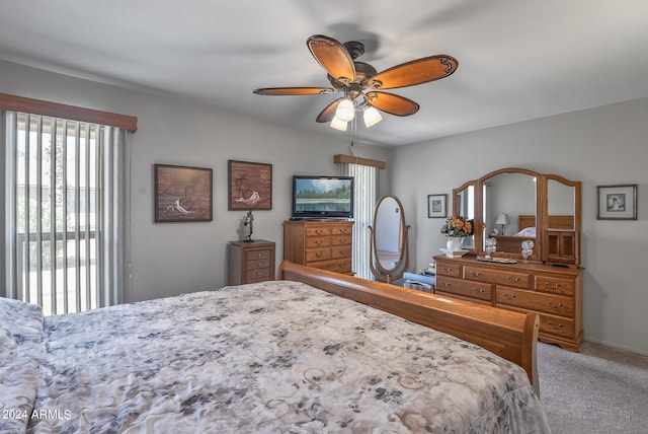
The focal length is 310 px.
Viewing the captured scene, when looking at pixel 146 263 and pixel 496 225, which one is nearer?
pixel 146 263

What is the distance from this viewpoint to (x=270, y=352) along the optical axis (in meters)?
1.27

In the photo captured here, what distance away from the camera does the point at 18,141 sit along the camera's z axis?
2.36 m

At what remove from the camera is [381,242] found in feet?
16.1

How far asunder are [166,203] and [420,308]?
262cm

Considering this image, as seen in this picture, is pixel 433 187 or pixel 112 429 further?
pixel 433 187

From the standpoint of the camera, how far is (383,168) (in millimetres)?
5047

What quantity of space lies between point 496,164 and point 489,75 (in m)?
1.76

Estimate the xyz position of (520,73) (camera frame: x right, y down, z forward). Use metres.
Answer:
(1.54, -1.12, 2.39)

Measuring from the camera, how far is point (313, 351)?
1.28m

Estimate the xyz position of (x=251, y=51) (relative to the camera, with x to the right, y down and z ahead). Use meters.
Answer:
(-0.50, -1.14, 2.10)

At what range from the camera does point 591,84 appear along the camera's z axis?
2.60 metres

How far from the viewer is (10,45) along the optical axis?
2.07 m

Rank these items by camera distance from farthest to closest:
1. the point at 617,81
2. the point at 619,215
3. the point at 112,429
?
the point at 619,215 → the point at 617,81 → the point at 112,429

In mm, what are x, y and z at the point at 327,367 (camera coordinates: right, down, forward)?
(13, 562, 1146)

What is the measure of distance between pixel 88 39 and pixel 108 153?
3.39 ft

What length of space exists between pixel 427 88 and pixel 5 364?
10.0ft

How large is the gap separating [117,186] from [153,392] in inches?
93.9

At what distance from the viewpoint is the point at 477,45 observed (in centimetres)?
199

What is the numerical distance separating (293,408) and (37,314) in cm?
153

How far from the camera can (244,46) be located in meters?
2.04

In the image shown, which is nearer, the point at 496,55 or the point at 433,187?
the point at 496,55

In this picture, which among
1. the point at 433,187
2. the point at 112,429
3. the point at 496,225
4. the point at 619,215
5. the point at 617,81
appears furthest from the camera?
the point at 433,187
